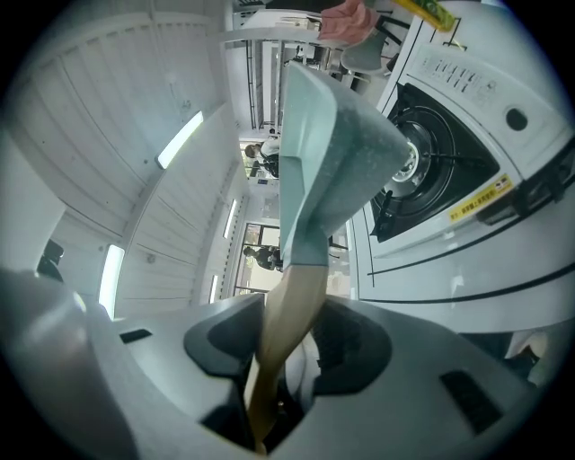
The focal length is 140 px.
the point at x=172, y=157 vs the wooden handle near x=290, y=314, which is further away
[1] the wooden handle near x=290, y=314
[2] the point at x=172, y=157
[2]
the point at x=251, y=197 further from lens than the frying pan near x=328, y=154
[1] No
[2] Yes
[2]
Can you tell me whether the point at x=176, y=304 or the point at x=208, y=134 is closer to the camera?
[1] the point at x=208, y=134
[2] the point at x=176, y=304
[2]
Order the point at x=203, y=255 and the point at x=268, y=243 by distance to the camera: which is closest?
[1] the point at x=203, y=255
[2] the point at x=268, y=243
[1]
